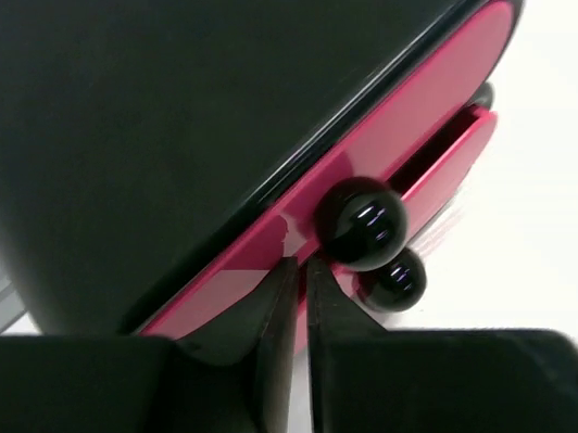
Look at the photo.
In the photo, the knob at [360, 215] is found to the right of the gripper.
